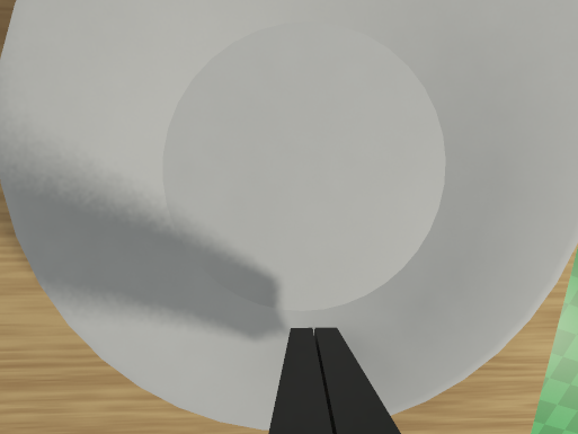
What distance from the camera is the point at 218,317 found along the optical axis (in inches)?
4.08

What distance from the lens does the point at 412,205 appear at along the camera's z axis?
105 millimetres

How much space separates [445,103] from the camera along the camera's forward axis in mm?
98

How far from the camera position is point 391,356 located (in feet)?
0.34

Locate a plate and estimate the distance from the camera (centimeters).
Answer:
[299,165], 10.0 centimeters

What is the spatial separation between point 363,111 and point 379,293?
0.06m

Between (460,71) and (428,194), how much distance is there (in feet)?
0.12

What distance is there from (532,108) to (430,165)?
0.094 feet

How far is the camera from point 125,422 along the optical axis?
4.66 inches

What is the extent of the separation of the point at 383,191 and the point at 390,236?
1.5cm

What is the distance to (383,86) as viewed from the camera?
97mm

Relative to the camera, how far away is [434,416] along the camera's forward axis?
5.01 inches

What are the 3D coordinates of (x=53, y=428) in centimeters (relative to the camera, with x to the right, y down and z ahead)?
(-9.0, 8.1, 11.7)

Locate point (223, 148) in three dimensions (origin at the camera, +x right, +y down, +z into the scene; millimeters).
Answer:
(-20, -21, 98)

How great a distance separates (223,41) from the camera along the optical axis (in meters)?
0.09
